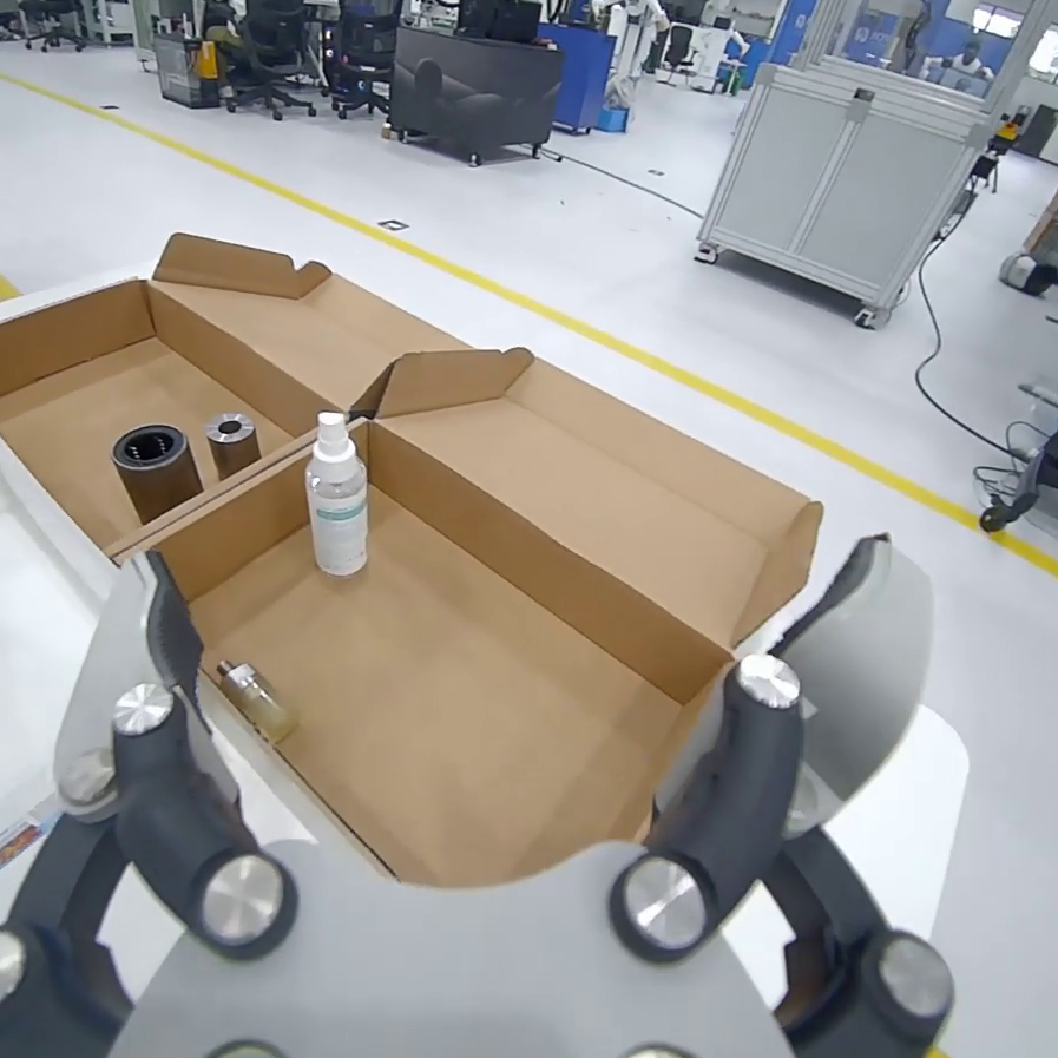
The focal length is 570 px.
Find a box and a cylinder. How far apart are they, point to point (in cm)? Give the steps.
Box: pixel (495, 694), depth ≈ 38.9 cm
Cylinder: pixel (155, 465), depth ≈ 39.9 cm
Gap in the image plane ≈ 29.1 cm
Depth gap = 39.9 - 38.9 = 1.0 cm
Total distance = √(gap in the image plane² + depth gap²) = √(29.1² + 1.0²) = 29.1 cm
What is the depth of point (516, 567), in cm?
44.2
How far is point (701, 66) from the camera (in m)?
6.29
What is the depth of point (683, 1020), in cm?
4.9
